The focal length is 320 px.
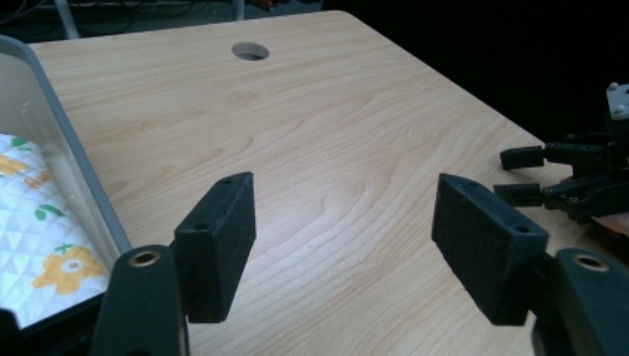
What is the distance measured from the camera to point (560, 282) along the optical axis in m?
0.061

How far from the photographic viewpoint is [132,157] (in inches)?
10.86

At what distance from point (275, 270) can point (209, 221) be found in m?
0.172

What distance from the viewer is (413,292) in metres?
0.244

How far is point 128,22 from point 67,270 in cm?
186.2

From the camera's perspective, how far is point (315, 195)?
0.289 meters

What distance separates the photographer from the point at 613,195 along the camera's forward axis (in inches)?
10.44

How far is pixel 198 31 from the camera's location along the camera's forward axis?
43.9cm

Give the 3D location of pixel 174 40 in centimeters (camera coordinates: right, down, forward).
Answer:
(-18.0, -17.7, 41.1)

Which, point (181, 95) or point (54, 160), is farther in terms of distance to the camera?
point (181, 95)

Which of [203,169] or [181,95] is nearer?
[203,169]

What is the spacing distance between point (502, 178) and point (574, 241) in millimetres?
89

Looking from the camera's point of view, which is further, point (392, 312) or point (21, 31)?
point (21, 31)

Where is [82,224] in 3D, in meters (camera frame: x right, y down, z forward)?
(-0.163, 0.033, 0.224)

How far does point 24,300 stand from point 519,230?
222 mm

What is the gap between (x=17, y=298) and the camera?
164mm

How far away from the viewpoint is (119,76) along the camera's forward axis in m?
0.344
